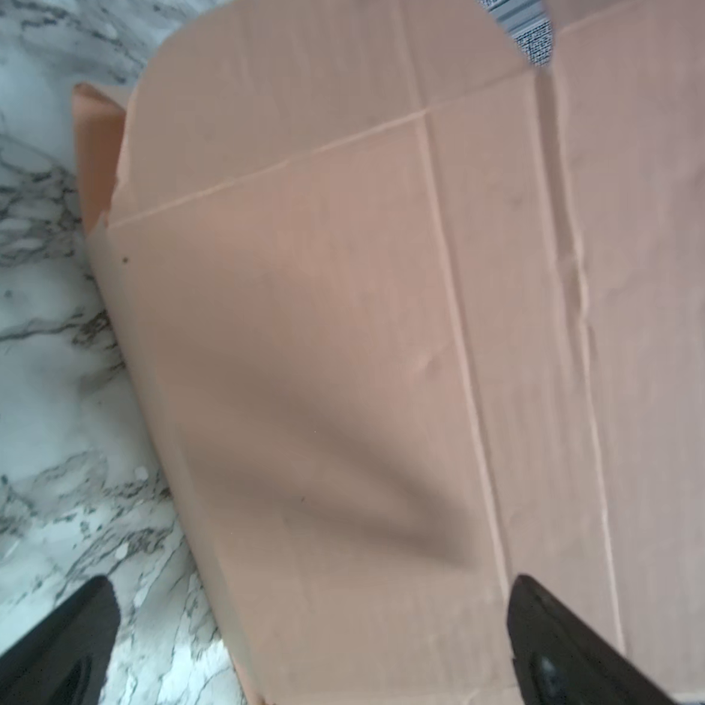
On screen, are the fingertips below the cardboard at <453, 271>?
Yes.
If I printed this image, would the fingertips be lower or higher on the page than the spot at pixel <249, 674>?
Higher.
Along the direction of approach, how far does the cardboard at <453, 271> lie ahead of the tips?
3.3 cm.
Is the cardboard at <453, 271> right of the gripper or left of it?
Right.
